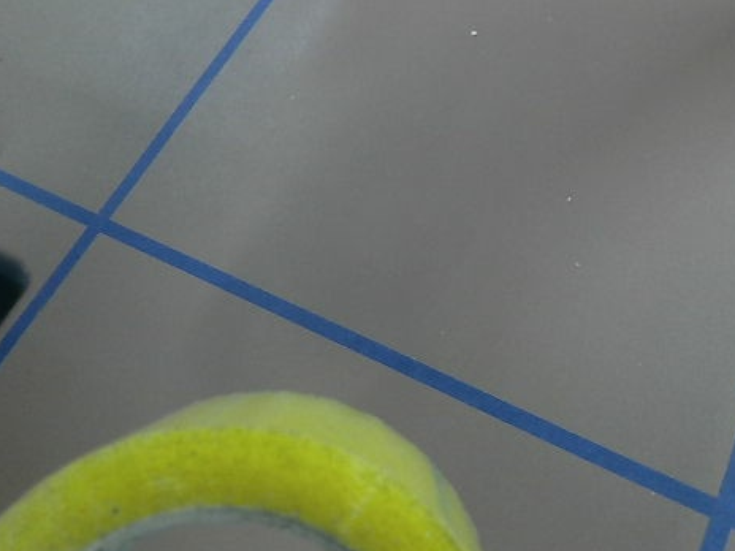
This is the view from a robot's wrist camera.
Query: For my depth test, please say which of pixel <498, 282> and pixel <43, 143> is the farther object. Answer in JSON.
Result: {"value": "pixel <43, 143>"}
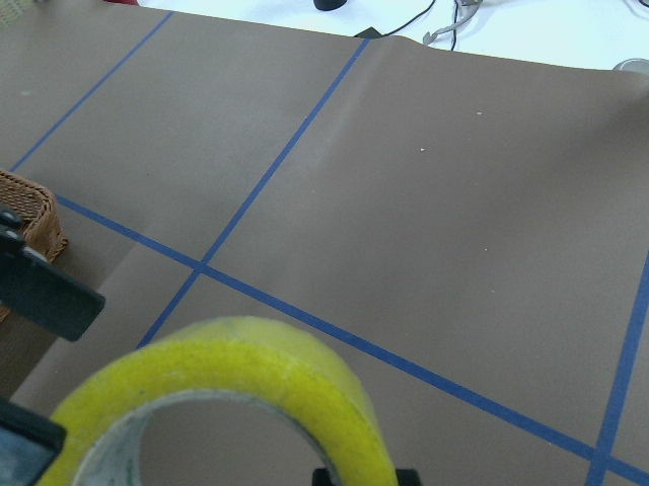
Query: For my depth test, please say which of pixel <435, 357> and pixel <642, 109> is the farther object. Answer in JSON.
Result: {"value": "pixel <642, 109>"}
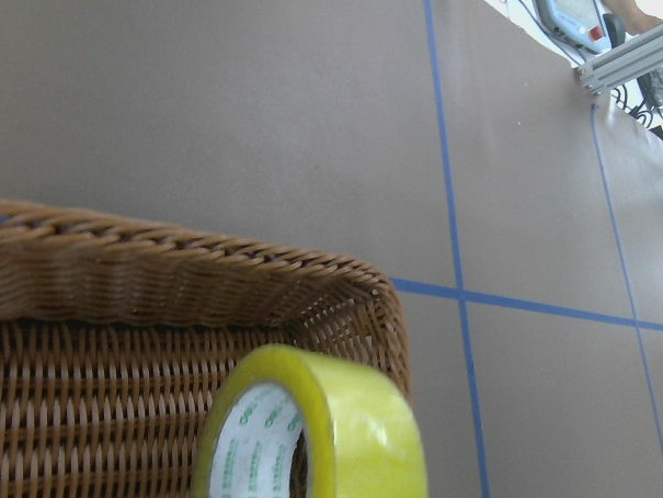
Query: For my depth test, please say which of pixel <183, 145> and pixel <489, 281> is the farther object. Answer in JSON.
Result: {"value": "pixel <489, 281>"}
